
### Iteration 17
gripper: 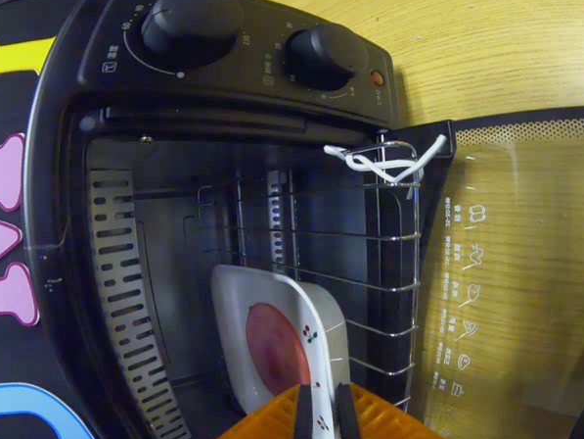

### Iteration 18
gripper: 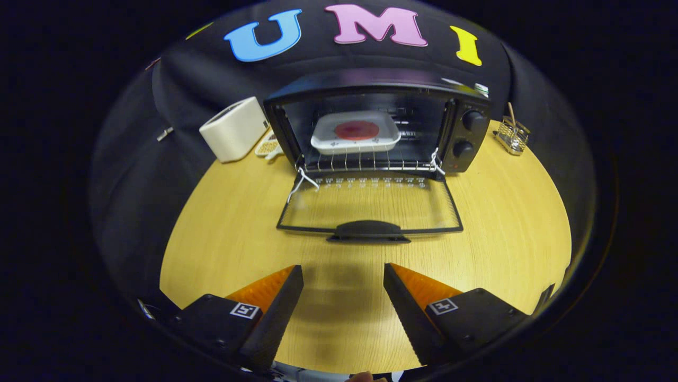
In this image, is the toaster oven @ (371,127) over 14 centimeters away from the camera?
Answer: Yes.
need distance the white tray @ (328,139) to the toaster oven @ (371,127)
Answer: 8.1 centimeters.
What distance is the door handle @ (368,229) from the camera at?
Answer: 22.4 centimeters.
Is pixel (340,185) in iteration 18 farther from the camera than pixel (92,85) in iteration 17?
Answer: Yes.
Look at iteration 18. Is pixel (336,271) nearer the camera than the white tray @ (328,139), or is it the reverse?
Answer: Pixel (336,271).
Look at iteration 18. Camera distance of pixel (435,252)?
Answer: 22.2 centimeters.
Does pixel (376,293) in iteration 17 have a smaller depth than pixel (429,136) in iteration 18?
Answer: Yes.
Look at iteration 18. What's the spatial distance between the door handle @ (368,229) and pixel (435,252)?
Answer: 11.3 centimeters.
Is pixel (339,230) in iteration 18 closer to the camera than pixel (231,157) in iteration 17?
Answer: No.
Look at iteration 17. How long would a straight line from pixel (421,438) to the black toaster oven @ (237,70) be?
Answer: 16.2 centimeters.
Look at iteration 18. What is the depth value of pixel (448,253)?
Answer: 21.6 centimeters.
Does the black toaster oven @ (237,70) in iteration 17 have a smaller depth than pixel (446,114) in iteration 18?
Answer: Yes.
